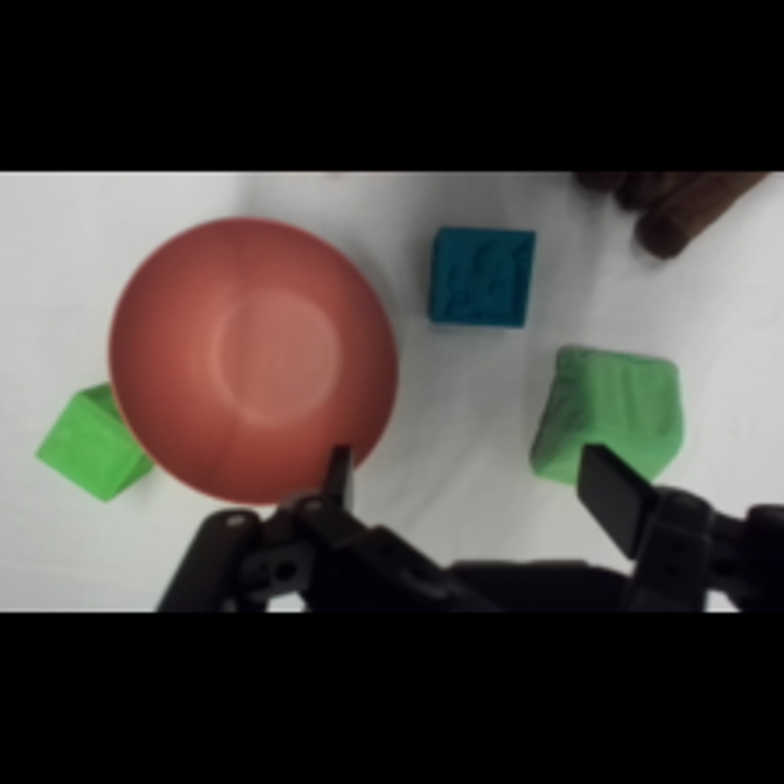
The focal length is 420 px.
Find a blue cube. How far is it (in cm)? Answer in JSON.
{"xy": [481, 278], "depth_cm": 25.1}
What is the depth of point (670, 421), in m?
0.27
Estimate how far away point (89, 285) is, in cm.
30.8
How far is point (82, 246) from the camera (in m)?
0.30
